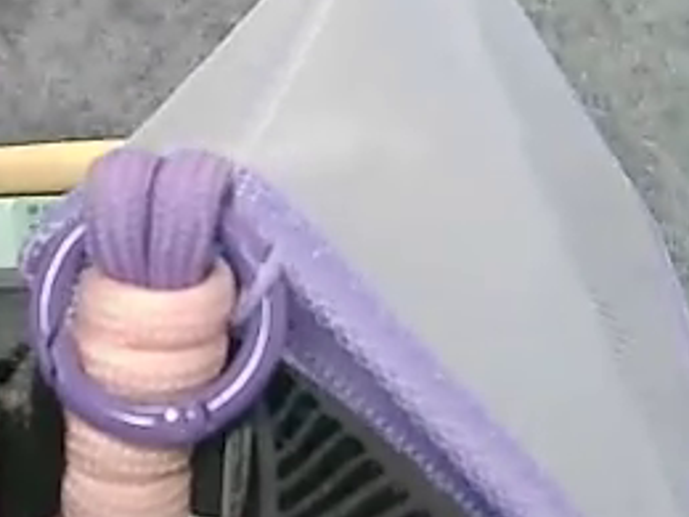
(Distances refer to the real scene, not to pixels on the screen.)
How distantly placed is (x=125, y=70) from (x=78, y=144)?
31mm

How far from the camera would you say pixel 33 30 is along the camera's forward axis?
27.7cm

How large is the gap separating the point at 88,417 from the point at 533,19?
27.7 centimetres

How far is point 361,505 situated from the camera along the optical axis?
0.099 meters

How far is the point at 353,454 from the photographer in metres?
0.105

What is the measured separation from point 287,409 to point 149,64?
19.6cm

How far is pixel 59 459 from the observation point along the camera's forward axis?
10.8cm

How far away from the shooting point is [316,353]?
116 mm

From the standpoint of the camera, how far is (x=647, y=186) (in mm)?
348

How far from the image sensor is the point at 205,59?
11.66 inches

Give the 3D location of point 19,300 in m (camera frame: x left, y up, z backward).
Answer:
(0.069, -0.009, -0.251)

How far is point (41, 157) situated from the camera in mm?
255

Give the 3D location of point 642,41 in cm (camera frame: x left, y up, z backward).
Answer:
(-9.0, 6.7, -37.2)

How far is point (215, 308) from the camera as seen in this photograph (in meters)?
0.104

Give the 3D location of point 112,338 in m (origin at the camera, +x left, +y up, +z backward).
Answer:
(0.020, -0.007, -0.102)

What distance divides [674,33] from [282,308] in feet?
0.991
